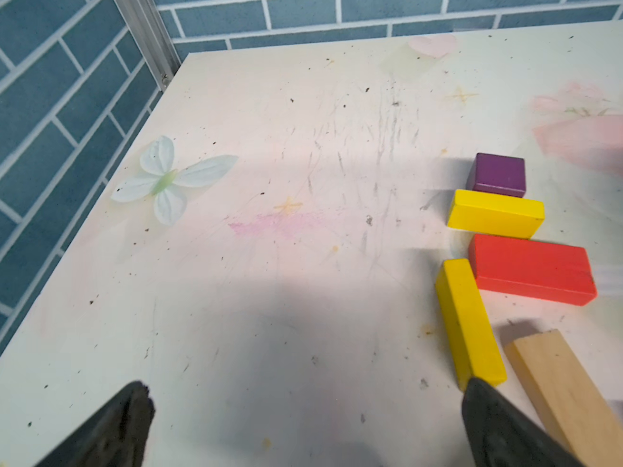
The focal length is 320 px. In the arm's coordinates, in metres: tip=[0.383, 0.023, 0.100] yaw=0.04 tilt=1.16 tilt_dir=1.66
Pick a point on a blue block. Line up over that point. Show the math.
Blue block: pixel (34, 14)
Going straight down, the gripper lands at: (326, 425)
Offset right in the image ≈ -0.265 m
Offset up in the image ≈ 0.314 m
Image right, in the arm's axes = (cos(yaw), sin(yaw)) = (cos(0.04), sin(0.04)) = (0.999, 0.040)
Image up, in the arm's axes = (-sin(yaw), cos(yaw)) = (-0.040, 0.999)
Move = offset right × image right + offset up × image up = -0.265 × (0.999, 0.040) + 0.314 × (-0.040, 0.999) = (-0.277, 0.303) m
Target = tip + move = (0.383, 0.023) + (-0.277, 0.303) = (0.106, 0.326) m
Length of the move = √((-0.277)² + 0.303²) = 0.411 m
Lined up already (within 0.02 m)? 0.411 ≥ 0.02, so no
